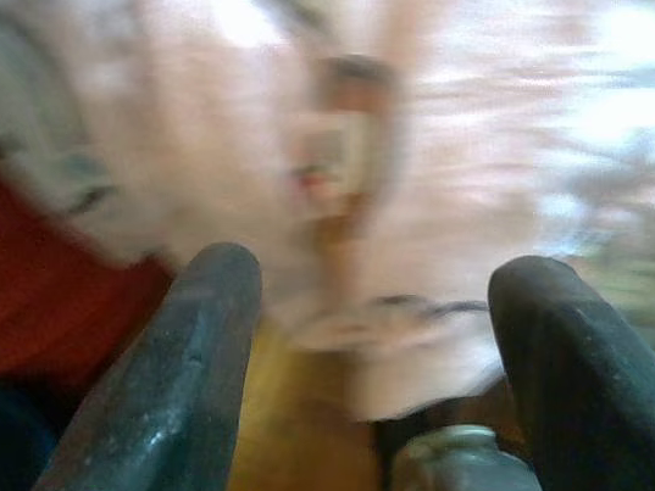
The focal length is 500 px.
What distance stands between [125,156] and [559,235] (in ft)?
0.800

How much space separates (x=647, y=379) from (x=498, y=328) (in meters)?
0.039

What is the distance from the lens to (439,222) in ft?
0.737

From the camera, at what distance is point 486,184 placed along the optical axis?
0.217 m

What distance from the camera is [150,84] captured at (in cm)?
26.3

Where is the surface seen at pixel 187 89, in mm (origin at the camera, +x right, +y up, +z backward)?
(-73, 81, -258)

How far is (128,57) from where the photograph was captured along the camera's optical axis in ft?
0.860

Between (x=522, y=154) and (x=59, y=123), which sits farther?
(x=59, y=123)

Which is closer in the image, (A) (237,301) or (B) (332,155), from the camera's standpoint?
(A) (237,301)

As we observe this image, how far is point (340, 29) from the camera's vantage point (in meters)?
0.240

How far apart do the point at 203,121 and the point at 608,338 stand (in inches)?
9.28

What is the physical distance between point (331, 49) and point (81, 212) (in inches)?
10.18

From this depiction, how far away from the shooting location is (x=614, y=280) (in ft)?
0.923

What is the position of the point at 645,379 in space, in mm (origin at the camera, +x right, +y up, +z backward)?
(39, -17, -59)

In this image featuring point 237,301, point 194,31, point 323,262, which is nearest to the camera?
point 237,301

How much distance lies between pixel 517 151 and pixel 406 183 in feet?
0.164

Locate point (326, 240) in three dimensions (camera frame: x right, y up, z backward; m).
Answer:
(-0.001, 0.003, -0.277)

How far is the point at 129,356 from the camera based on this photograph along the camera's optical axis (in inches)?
2.54

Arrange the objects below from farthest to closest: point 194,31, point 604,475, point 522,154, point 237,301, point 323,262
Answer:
point 323,262
point 194,31
point 522,154
point 237,301
point 604,475

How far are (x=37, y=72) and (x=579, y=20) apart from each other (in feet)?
0.923

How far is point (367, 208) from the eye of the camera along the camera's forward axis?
0.244 m

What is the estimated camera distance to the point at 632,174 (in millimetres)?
230

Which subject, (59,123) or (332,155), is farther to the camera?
(59,123)
